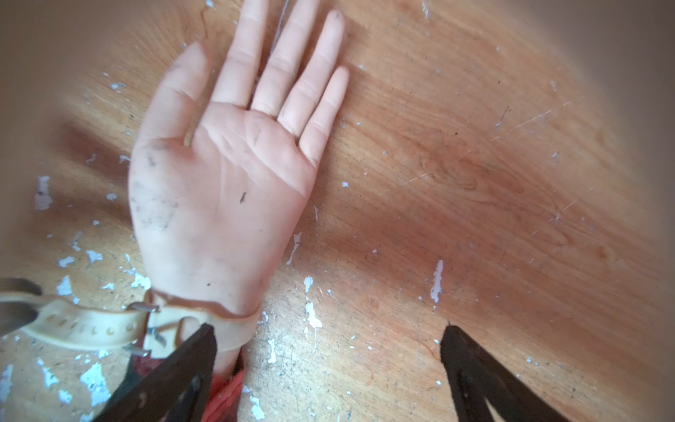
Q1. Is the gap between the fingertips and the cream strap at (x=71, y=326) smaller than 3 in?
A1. no

